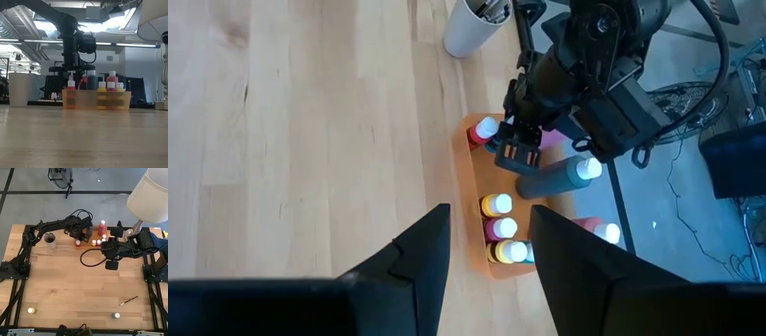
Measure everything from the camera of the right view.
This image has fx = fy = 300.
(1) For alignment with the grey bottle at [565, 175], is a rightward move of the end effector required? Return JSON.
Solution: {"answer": true}
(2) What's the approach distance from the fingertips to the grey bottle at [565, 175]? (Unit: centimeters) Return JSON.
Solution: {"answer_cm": 31.7}
